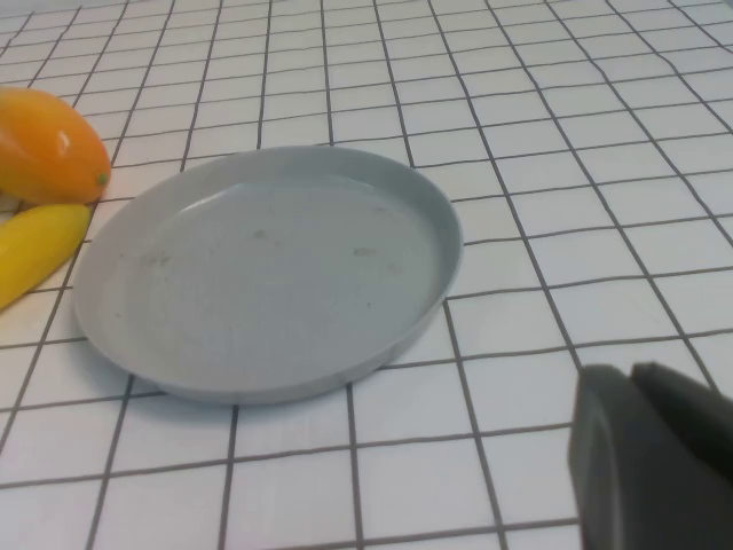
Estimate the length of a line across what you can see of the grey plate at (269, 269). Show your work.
Real span ≈ 19.0 cm
Edges: (73, 304), (461, 248)
Span in pixels = sqrt((461 - 73)^2 + (304 - 248)^2) = 392 px
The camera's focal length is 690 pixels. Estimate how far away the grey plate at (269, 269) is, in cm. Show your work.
Distance from the camera = focal length * real span / span in pixels = 690 * 19.0 / 392 = 33.4 cm
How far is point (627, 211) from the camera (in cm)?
37.6
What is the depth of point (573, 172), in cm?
40.6
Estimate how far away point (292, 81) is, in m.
0.522
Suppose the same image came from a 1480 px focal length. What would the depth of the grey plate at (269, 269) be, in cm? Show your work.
Distance from the camera = focal length * real span / span in pixels = 1480 * 19.0 / 392 = 71.7 cm
